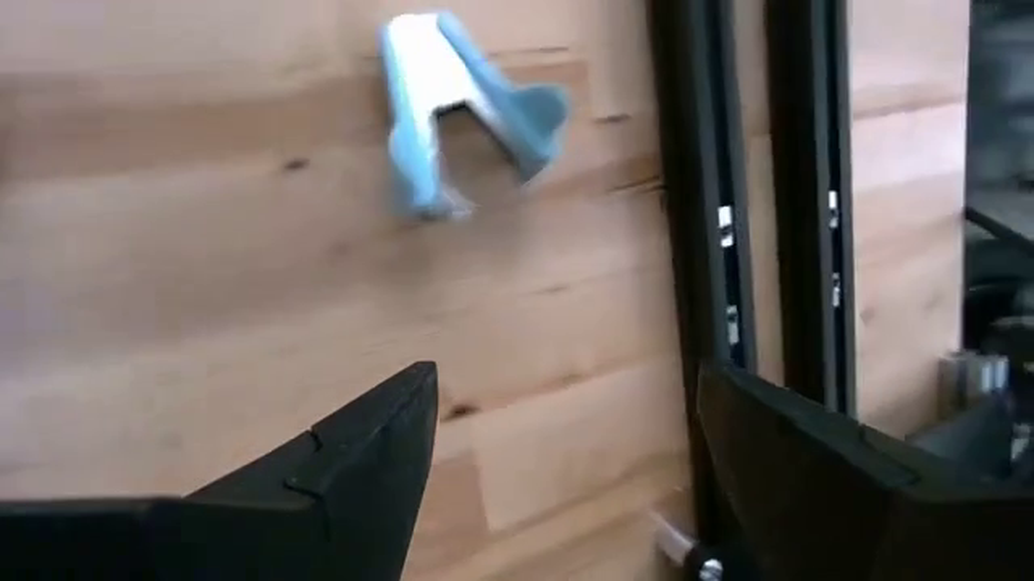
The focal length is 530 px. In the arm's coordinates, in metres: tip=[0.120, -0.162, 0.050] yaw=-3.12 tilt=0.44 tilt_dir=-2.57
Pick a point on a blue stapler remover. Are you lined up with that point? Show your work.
Blue stapler remover: at (440, 73)
Going straight down, the gripper lands at: (481, 319)
Error right in the picture ≈ -0.016 m
Error up in the picture ≈ 0.072 m
Picture right, in the arm's axes = (cos(yaw), sin(yaw)) = (cos(-3.12), sin(-3.12)) = (-1.000, -0.022)
Picture up, in the arm's axes = (-sin(yaw), cos(yaw)) = (0.022, -1.000)
Move = error right * picture right + error up * picture up = -0.016 * (-1.000, -0.022) + 0.072 * (0.022, -1.000) = (0.018, -0.072) m
Target = tip + move = (0.120, -0.162) + (0.018, -0.072) = (0.138, -0.234) m
Distance to move = sqrt(0.018^2 + (-0.072)^2) = 0.074 m
Lined up (within 0.02 m)? 0.074 >= 0.02, so no
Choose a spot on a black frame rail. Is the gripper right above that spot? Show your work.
Black frame rail: at (810, 91)
Going straight down, the gripper lands at: (481, 319)
Error right in the picture ≈ 0.127 m
Error up in the picture ≈ 0.081 m
Picture right, in the arm's axes = (cos(yaw), sin(yaw)) = (cos(-3.12), sin(-3.12)) = (-1.000, -0.022)
Picture up, in the arm's axes = (-sin(yaw), cos(yaw)) = (0.022, -1.000)
Move = error right * picture right + error up * picture up = 0.127 * (-1.000, -0.022) + 0.081 * (0.022, -1.000) = (-0.125, -0.084) m
Target = tip + move = (0.120, -0.162) + (-0.125, -0.084) = (-0.005, -0.246) m
Distance to move = sqrt((-0.125)^2 + (-0.084)^2) = 0.151 m
Lined up (within 0.02 m)? 0.151 >= 0.02, so no
